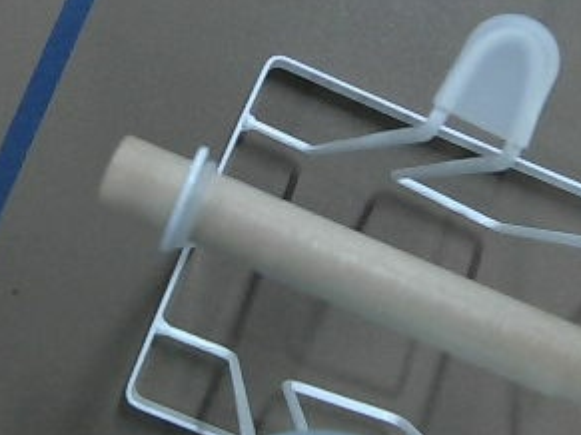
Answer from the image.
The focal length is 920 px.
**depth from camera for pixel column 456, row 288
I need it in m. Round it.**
0.17

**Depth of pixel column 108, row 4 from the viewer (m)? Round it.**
0.34

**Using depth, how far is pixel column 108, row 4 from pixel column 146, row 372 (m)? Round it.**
0.13

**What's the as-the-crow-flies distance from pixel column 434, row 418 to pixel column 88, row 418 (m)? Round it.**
0.12

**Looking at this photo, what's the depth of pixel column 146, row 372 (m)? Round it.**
0.33

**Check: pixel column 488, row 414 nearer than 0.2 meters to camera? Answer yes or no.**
No

